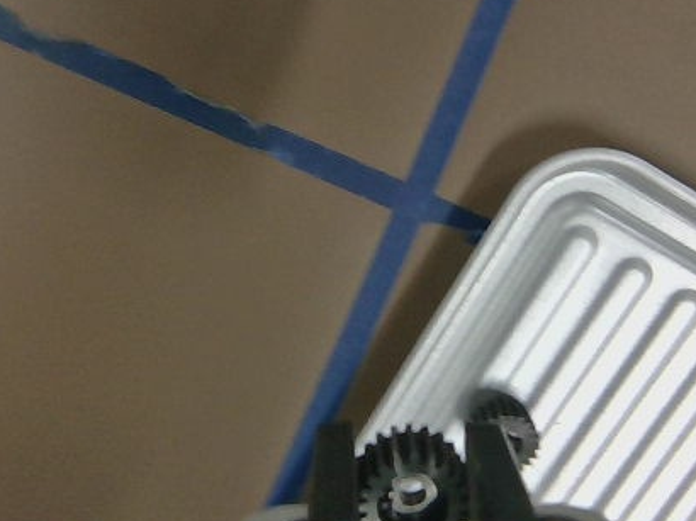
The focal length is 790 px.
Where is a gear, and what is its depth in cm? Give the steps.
Pixel: (413, 492)
Edge pixels: (360, 493), (466, 483)
Span in the image = sqrt((466 - 360)^2 + (493 - 483)^2) = 106 px
True span: about 1.8 cm
Depth = focal length * true span / span in the image = 790 * 1.8 / 106 = 13.4 cm
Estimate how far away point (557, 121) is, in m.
0.242
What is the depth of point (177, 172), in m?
0.248
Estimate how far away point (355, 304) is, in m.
0.255
